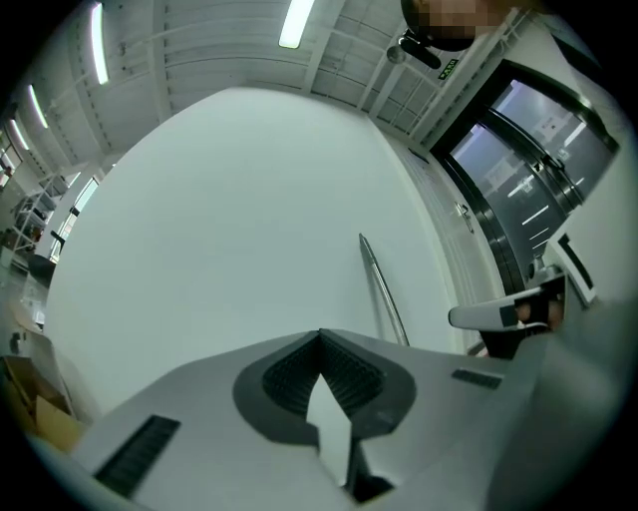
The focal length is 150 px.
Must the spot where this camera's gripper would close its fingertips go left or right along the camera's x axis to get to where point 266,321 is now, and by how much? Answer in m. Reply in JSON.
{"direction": "left", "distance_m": 0.111}

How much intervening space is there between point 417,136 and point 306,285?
9.261 feet

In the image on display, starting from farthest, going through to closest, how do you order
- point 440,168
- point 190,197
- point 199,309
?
point 440,168 > point 190,197 > point 199,309

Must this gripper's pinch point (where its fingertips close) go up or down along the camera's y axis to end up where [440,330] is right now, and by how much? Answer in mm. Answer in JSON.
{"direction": "down", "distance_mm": 206}

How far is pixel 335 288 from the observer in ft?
1.131

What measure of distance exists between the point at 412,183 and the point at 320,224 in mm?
718

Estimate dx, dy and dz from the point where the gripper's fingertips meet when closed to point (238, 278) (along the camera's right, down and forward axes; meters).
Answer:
(-0.176, -0.003, 0.180)

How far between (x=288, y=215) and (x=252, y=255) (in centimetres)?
15.0

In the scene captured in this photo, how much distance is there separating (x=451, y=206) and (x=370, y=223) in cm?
120.0

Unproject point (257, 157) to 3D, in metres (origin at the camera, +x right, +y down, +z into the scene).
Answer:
(-0.228, -0.363, 0.479)

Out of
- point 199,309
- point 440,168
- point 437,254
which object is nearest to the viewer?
point 199,309

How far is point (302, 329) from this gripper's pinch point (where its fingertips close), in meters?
0.203

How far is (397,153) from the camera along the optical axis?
1130mm

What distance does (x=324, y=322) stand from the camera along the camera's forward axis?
303 millimetres

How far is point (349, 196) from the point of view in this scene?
1.684 feet

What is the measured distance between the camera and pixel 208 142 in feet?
1.502

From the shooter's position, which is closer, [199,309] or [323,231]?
[199,309]

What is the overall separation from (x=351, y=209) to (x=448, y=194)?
1444 mm

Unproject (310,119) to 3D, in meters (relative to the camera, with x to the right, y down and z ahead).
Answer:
(-0.058, -0.914, 0.809)

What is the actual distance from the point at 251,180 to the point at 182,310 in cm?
39.8

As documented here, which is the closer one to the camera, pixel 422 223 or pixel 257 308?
pixel 257 308

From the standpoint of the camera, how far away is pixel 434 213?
2.743 ft

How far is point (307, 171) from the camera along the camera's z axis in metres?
0.511

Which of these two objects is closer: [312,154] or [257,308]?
[257,308]

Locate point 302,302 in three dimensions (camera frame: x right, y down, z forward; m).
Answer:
(-0.035, 0.102, 0.309)

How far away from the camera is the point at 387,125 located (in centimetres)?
163.8

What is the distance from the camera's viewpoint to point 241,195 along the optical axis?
1.257 feet
